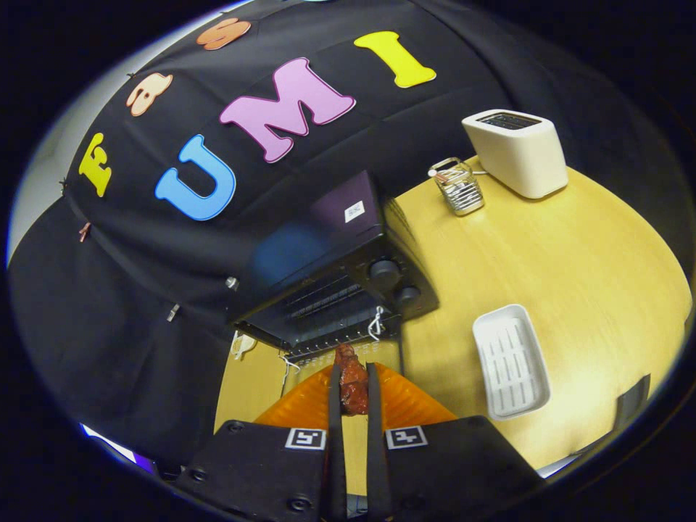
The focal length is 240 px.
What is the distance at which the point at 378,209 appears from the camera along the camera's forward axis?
0.944ft

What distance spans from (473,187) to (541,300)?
28.5 centimetres

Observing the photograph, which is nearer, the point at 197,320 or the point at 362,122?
the point at 362,122

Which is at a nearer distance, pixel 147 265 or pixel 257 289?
pixel 257 289

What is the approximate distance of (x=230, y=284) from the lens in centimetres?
52.8

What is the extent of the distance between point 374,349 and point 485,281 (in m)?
0.22

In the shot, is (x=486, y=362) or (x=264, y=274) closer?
(x=486, y=362)

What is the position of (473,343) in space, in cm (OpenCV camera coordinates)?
(17.3, 12.8, 27.4)

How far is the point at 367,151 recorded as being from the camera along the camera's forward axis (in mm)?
674

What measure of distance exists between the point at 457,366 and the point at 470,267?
0.623 feet

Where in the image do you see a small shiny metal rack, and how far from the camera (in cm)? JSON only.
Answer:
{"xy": [458, 186], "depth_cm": 41.9}

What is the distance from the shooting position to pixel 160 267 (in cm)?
81.9

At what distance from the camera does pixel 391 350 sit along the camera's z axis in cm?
34.7

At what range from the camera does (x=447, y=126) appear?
1.999ft

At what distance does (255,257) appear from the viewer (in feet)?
1.58

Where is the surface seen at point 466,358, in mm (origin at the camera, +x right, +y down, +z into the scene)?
(160, 149, 266)

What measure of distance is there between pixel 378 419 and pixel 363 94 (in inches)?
31.80

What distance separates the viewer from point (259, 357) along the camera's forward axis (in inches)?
22.19

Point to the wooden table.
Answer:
(576,269)

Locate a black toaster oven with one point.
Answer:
[333, 279]

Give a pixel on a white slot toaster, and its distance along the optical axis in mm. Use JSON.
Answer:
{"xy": [518, 151], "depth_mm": 269}

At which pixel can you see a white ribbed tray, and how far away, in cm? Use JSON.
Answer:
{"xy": [510, 360], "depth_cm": 20.8}
